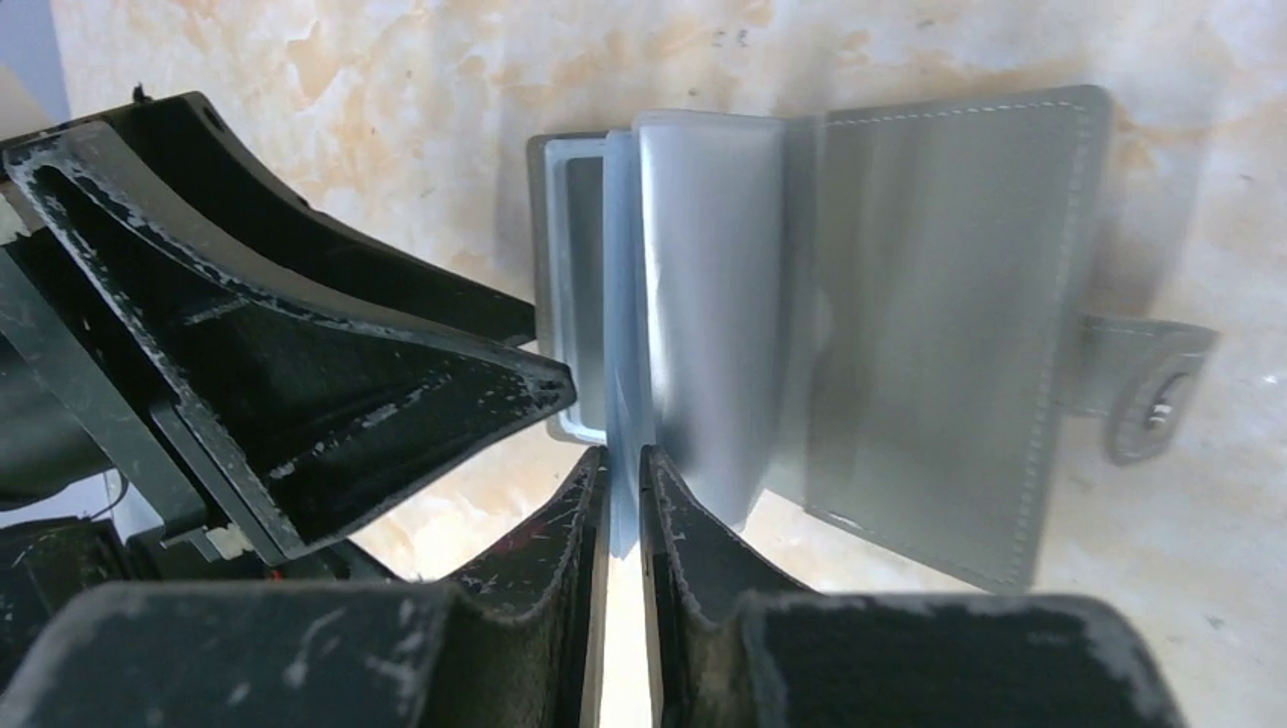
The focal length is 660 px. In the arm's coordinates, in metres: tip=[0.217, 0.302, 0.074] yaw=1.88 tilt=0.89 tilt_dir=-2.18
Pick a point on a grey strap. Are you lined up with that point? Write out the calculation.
Grey strap: at (1142, 357)
Spot straight below the gripper: (626, 458)
Gap right in the picture ≈ 0.092 m
Gap up in the picture ≈ 0.027 m
Picture right, in the arm's axes = (cos(yaw), sin(yaw)) = (cos(1.88), sin(1.88)) = (-0.304, 0.953)
Picture up, in the arm's axes = (-sin(yaw), cos(yaw)) = (-0.953, -0.304)
Move = gap right × picture right + gap up × picture up = 0.092 × (-0.304, 0.953) + 0.027 × (-0.953, -0.304) = (-0.054, 0.079) m
New position = tip + move = (0.217, 0.302) + (-0.054, 0.079) = (0.163, 0.381) m
Distance to move = √((-0.054)² + 0.079²) = 0.096 m
Lined up (within 0.02 m)? 0.096 ≥ 0.02, so no
